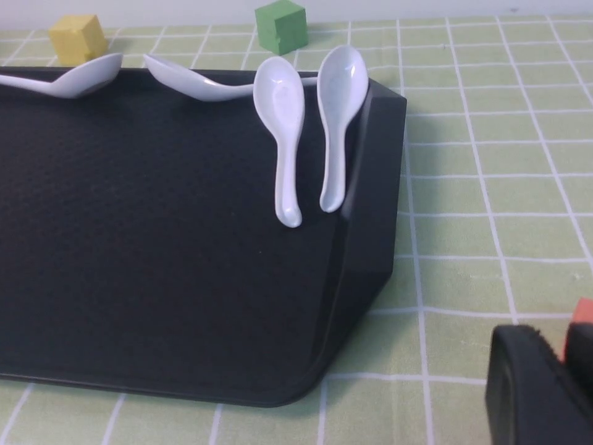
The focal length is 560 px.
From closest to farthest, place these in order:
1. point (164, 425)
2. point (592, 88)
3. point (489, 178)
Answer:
1. point (164, 425)
2. point (489, 178)
3. point (592, 88)

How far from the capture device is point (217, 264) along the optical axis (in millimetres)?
320

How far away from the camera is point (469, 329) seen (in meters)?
0.275

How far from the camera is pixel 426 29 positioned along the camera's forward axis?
534 mm

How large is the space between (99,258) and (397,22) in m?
0.376

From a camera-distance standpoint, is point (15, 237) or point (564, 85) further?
point (564, 85)

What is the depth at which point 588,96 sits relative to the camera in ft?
1.397

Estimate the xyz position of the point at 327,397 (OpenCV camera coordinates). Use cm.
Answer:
(1.4, 7.9, 25.4)

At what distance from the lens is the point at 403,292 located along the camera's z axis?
0.296 metres

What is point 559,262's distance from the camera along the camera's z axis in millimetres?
303

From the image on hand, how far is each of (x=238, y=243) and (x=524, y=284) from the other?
16.1 centimetres

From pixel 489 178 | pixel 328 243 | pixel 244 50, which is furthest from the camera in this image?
pixel 244 50

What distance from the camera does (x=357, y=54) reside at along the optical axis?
0.433m

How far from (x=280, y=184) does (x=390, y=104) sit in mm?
102

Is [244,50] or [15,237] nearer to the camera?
[15,237]

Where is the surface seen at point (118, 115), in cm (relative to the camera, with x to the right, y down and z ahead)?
(-14.1, -8.5, 45.2)

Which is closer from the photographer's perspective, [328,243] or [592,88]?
[328,243]

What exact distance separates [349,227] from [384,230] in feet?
0.061

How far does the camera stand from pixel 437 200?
349mm

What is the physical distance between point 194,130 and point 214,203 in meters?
0.092

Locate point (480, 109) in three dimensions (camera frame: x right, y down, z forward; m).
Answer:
(0.140, -0.086, 0.424)

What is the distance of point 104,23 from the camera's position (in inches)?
23.36

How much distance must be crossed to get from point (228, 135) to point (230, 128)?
0.011 m
